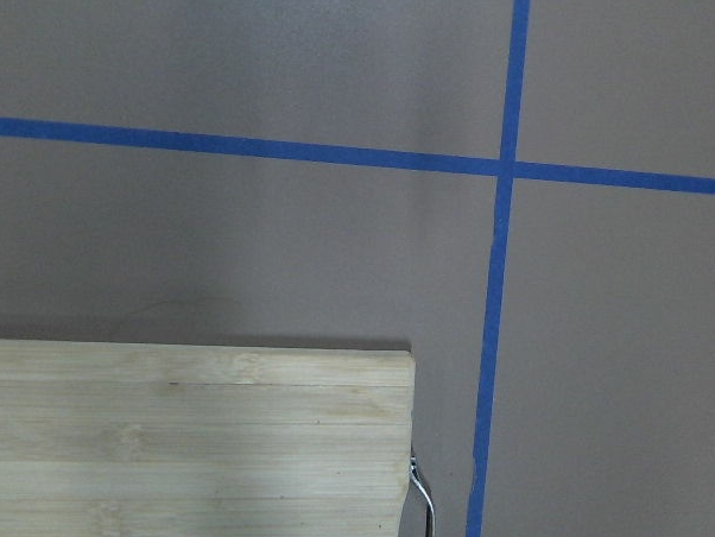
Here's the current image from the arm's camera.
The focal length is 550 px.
[request] Need depth of the spot at pixel (393, 70) from the camera. (Unit: centimetres)
[reply] 32.5 cm
[request] How far is it from the spot at pixel (393, 70) over to the spot at pixel (403, 309)? (Unit: centimetres)
[reply] 14.2 cm
[request] The spot at pixel (334, 112) closer than 18 cm to the lens?
[reply] Nope
